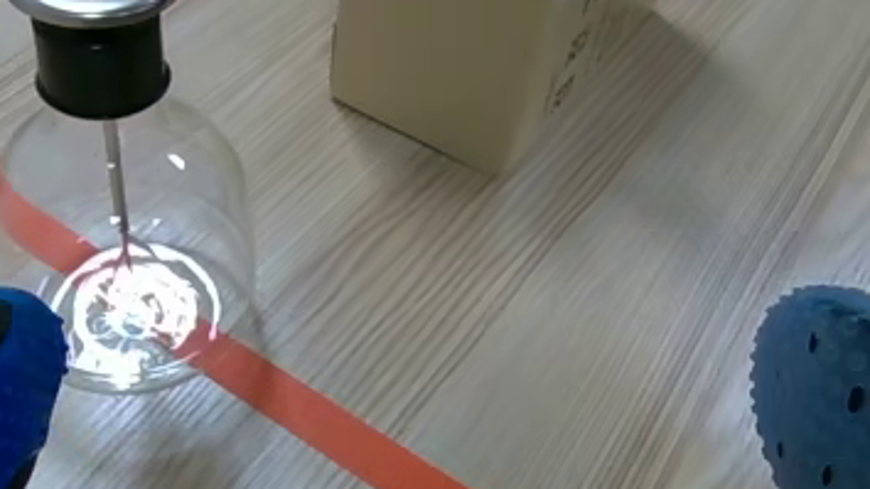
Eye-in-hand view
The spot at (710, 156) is 0 mm above the table.
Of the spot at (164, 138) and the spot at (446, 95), the spot at (446, 95) is lower.
